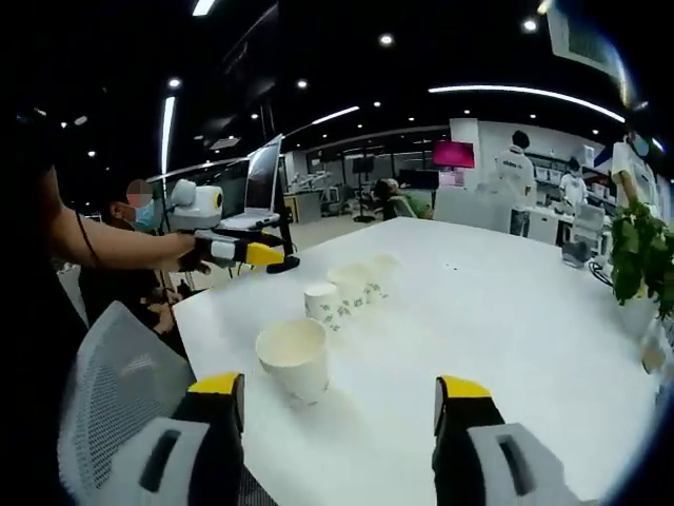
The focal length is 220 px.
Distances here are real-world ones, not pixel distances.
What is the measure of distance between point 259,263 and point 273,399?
6.94 inches

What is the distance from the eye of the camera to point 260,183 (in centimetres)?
66.6

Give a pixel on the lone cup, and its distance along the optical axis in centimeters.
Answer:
[293, 356], 23.1 centimeters

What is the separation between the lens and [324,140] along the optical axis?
16.207 ft

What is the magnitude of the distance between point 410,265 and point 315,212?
481.2 cm

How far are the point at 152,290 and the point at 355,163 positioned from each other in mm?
4507

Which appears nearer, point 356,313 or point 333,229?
point 356,313

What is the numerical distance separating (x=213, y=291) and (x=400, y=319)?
49.3cm

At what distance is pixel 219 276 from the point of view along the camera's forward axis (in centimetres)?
259.0

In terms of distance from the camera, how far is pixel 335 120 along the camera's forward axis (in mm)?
4710

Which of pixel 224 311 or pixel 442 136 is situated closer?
pixel 224 311

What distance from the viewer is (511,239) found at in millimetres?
758

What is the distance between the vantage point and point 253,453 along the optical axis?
16.6cm

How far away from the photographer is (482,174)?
384.9cm

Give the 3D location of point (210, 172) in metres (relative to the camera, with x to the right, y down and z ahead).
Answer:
(-3.414, -2.648, 4.794)

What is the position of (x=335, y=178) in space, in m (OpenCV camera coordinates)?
(-0.060, -2.359, 5.310)

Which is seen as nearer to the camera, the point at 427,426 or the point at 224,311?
the point at 427,426

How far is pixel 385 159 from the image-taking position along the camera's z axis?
4.80 meters
